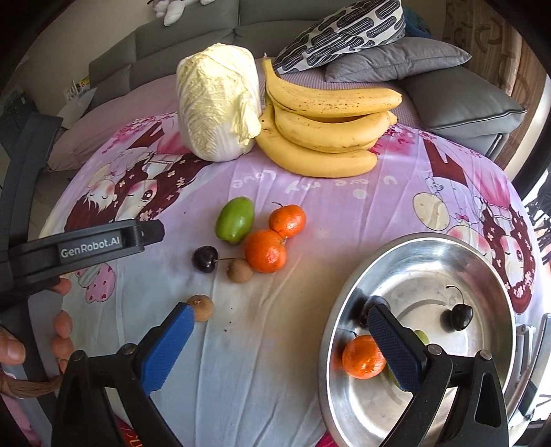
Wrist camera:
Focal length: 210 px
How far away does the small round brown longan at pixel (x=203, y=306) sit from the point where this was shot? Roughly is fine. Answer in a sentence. It's about 17 cm away.
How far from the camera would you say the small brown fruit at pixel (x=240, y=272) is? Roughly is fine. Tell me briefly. About 19 cm.
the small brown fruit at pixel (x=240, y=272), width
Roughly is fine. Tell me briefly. Probably around 2 cm.
